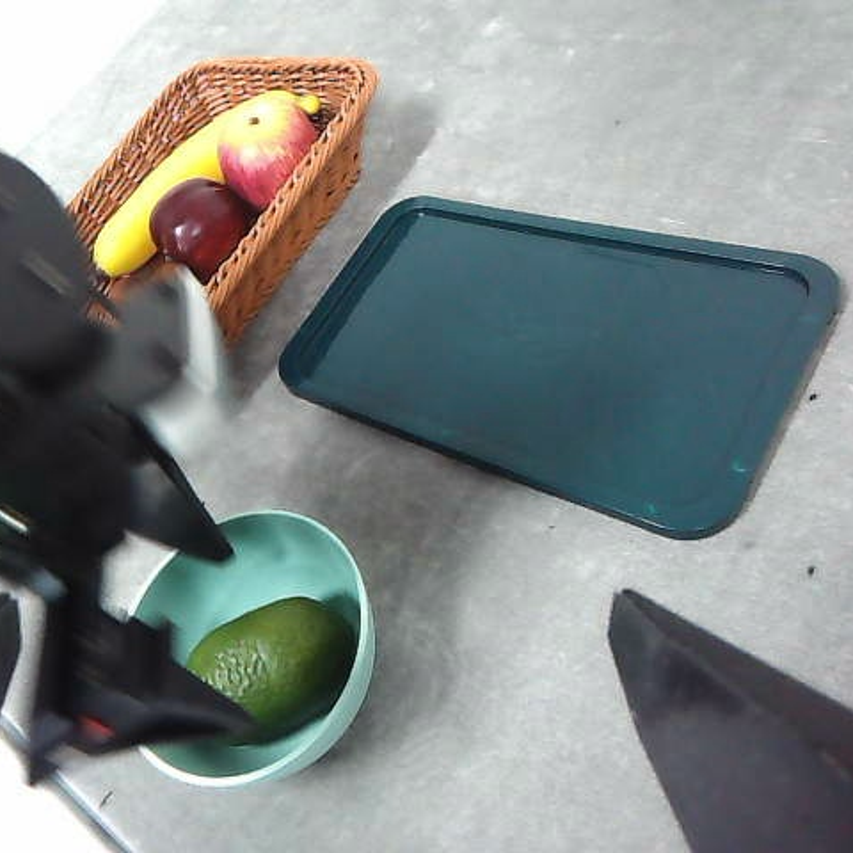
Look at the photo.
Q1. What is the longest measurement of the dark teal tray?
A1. 27.0 centimeters

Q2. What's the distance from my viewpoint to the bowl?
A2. 38.1 centimeters

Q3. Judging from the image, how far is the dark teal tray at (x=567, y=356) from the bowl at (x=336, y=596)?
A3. 17.4 centimeters

